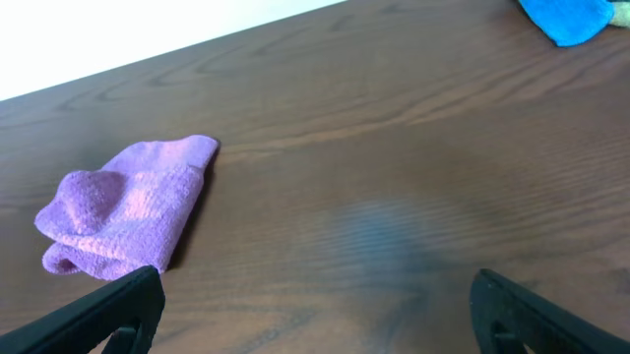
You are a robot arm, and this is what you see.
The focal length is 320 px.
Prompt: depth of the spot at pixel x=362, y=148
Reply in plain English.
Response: In camera coordinates, the spot at pixel x=362, y=148 has a depth of 34.0cm.

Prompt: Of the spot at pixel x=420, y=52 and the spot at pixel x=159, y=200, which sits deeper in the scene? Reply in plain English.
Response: Looking at the spot at pixel x=420, y=52 and the spot at pixel x=159, y=200, the one further back is the spot at pixel x=420, y=52.

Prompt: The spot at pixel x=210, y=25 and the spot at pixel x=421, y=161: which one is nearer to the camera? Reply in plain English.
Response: Of the spot at pixel x=421, y=161 and the spot at pixel x=210, y=25, the one nearer the lens is the spot at pixel x=421, y=161.

